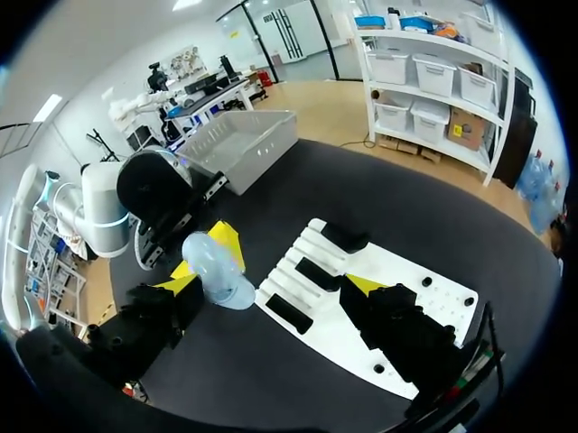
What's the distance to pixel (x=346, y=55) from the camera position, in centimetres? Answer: Roughly 228.1 centimetres.
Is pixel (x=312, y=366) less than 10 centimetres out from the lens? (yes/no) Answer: no
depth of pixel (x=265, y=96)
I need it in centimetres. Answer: I'd estimate 321.6 centimetres.
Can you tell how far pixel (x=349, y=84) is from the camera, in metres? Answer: Depth: 2.542 metres.
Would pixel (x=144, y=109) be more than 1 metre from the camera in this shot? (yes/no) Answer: yes
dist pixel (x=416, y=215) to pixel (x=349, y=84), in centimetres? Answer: ~329.9 centimetres
